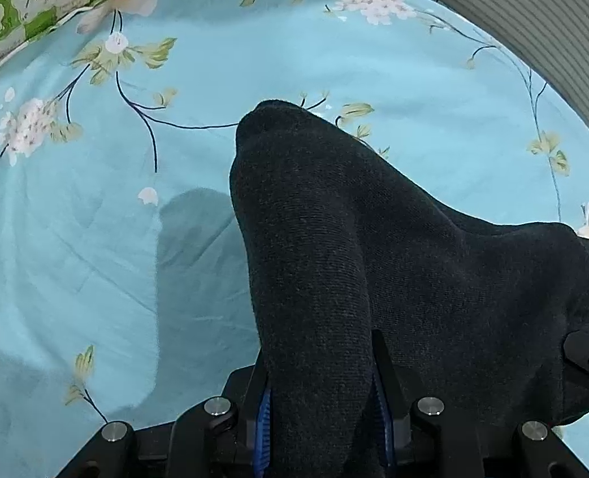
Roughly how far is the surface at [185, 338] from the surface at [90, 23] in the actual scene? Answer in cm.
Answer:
Straight line: 28.0cm.
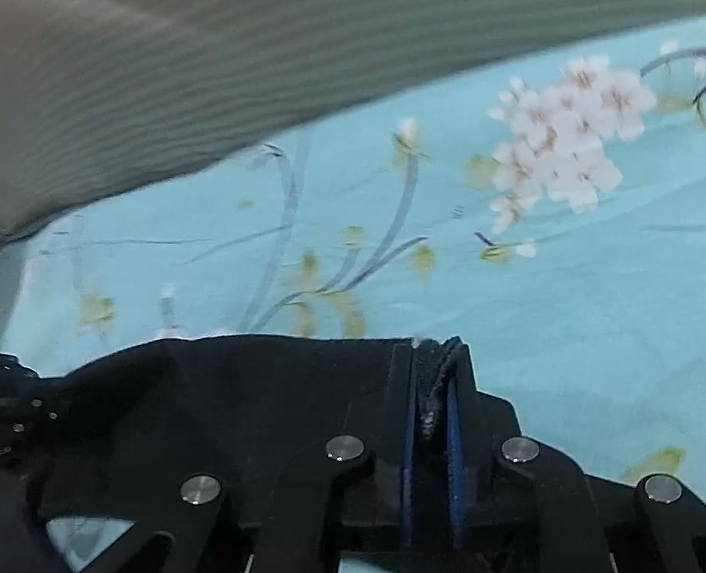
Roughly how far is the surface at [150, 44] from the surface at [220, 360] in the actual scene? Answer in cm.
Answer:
Straight line: 17.6cm.
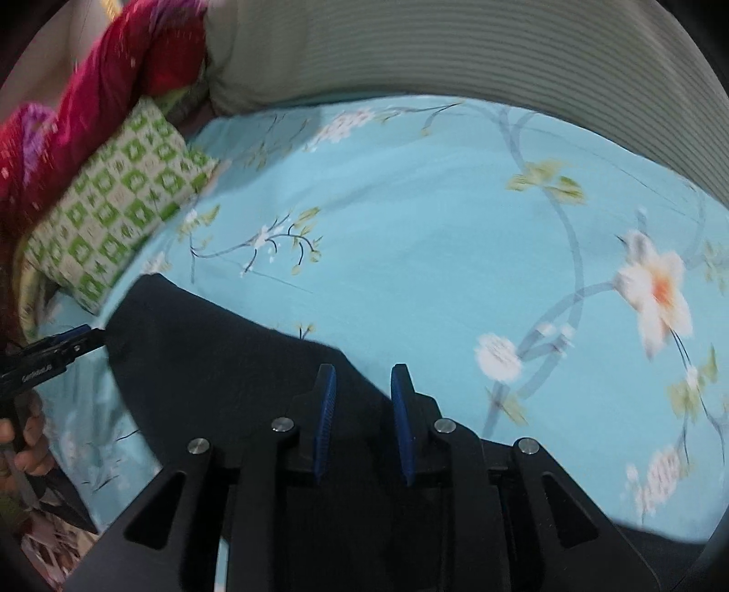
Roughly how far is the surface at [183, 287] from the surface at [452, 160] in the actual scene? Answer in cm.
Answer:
Straight line: 28.2cm.
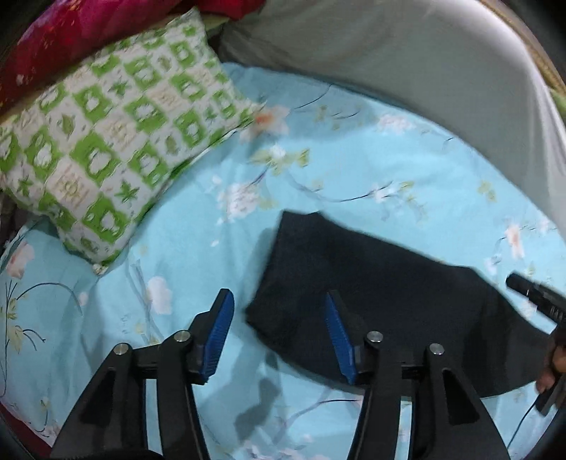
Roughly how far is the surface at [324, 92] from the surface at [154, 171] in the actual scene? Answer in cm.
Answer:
Straight line: 34.9cm.
